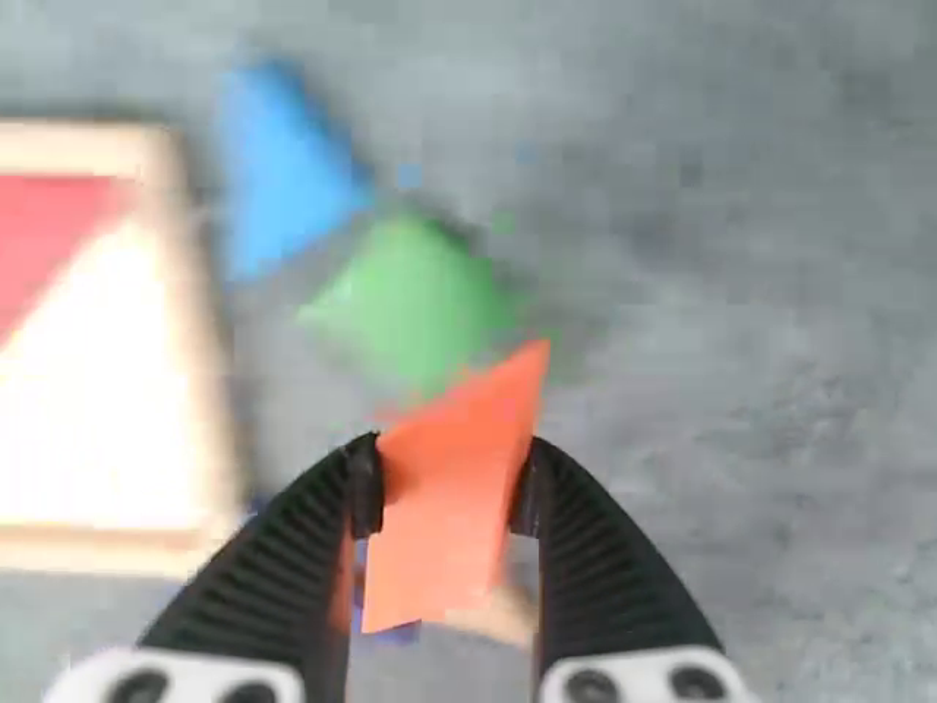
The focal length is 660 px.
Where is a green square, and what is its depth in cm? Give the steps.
Position in the image: (409, 302)
Edges: (353, 253), (471, 360)
Size in the image = √((471 − 353)² + (360 − 253)²) = 159 px
Physical size ≈ 3.8 cm
Depth = focal length × physical size ÷ size in the image = 660 × 3.8 ÷ 159 = 15.8 cm
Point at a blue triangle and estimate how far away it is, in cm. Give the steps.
Position in the image: (286, 169)
Edges: (284, 61), (302, 249)
Size in the image = √((302 − 284)² + (249 − 61)²) = 189 px
Physical size ≈ 3.9 cm
Depth = focal length × physical size ÷ size in the image = 660 × 3.9 ÷ 189 = 13.6 cm
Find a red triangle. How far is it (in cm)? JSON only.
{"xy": [44, 233], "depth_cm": 15.0}
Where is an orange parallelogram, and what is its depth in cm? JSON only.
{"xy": [456, 425], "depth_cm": 11.8}
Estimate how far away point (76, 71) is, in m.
0.14
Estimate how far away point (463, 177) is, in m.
0.14
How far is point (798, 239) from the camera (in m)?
0.15
